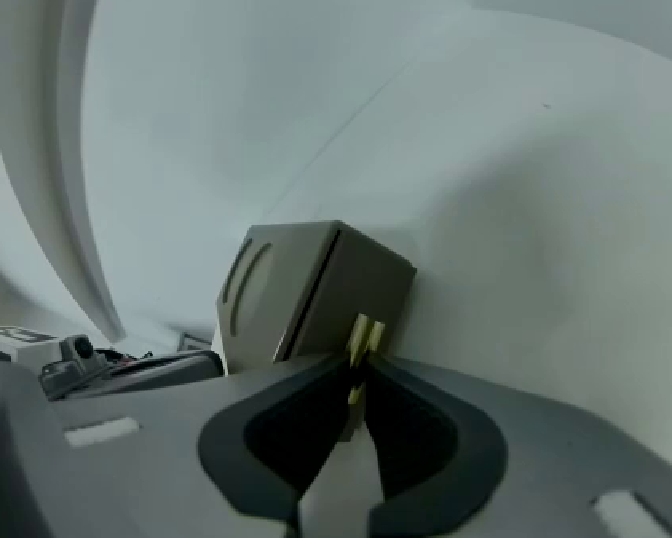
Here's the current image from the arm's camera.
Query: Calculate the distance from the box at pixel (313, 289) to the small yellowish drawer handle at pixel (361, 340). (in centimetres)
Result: Approximately 3.5 cm.
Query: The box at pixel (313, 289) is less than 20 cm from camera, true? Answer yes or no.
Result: Yes
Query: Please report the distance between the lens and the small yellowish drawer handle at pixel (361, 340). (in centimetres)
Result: It's 11.4 cm away.
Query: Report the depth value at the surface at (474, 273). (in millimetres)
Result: Roughly 128 mm from the viewpoint.
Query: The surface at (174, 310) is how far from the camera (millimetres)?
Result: Somewhere near 1411 mm.
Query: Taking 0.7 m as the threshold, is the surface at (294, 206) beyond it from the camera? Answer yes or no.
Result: No
